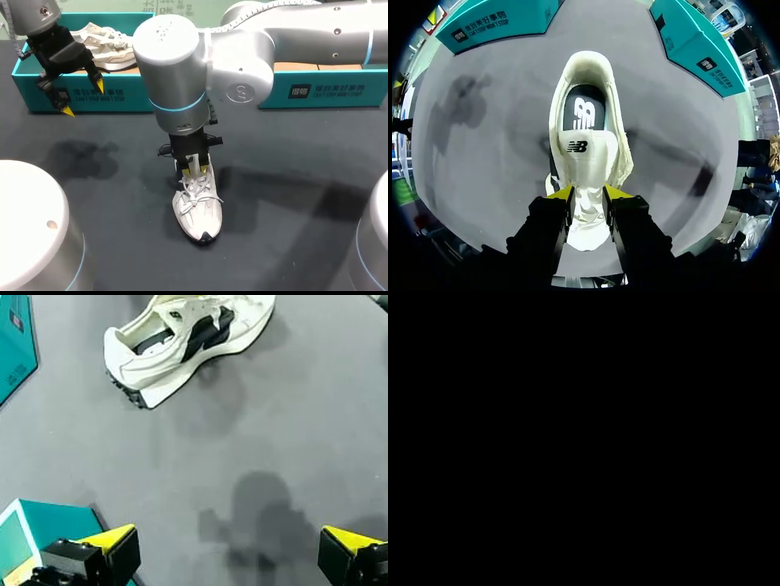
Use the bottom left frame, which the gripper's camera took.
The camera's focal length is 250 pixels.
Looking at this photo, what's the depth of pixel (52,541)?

8.2in

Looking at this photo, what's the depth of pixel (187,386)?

14.1in

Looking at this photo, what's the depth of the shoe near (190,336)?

11.5in

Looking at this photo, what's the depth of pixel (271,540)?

11.1in

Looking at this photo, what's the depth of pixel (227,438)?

12.8in

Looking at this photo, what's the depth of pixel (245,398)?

13.3in

